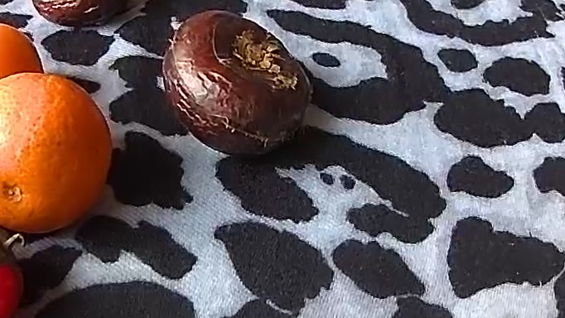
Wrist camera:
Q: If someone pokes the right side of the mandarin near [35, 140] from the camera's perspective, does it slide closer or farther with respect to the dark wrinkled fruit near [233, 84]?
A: Farther
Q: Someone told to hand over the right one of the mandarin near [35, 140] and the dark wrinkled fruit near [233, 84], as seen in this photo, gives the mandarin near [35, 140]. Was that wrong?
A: Yes
